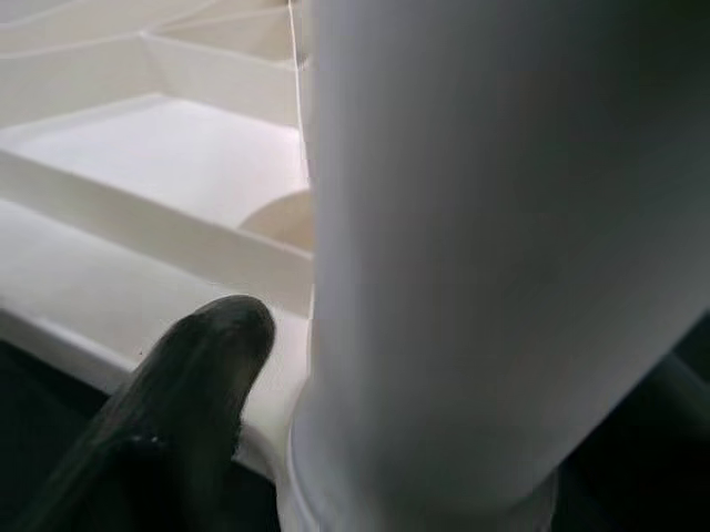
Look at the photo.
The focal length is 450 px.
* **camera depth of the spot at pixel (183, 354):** 6.8 centimeters
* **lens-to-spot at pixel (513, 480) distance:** 6.6 centimeters
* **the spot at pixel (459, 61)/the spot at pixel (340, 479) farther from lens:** The spot at pixel (340, 479)
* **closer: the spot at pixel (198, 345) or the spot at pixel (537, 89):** The spot at pixel (537, 89)
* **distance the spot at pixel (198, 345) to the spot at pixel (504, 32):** 5.9 centimeters
